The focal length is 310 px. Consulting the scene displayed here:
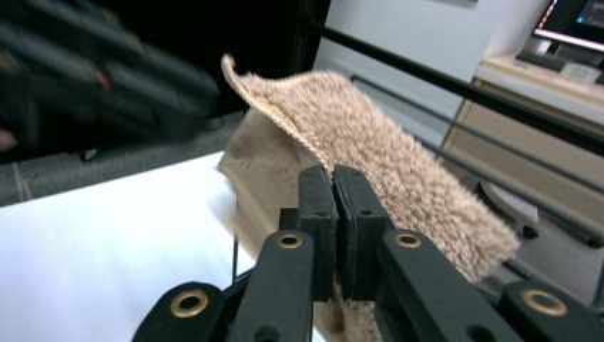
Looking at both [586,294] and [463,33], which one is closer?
[463,33]

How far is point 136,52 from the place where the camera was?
15.3cm

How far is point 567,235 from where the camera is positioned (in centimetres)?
154.1

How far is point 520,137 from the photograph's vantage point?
44.92 inches

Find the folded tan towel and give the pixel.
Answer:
(399,150)

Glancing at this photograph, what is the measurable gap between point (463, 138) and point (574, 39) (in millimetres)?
571

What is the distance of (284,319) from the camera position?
48mm

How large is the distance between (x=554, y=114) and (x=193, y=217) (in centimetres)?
117.5

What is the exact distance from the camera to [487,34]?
1.087 metres

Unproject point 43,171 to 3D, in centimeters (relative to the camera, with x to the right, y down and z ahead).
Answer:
(-114.4, 0.4, 136.2)

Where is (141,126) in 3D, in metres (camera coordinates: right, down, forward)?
(-0.071, -0.020, 0.136)

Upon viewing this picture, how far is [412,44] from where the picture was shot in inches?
51.08

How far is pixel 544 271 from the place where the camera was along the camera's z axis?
4.340 feet

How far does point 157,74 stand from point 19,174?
64.35 inches

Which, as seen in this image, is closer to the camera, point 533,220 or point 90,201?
point 90,201

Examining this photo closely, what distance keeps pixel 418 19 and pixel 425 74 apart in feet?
1.360

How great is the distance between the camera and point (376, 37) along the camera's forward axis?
55.48 inches

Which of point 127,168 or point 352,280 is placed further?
point 127,168
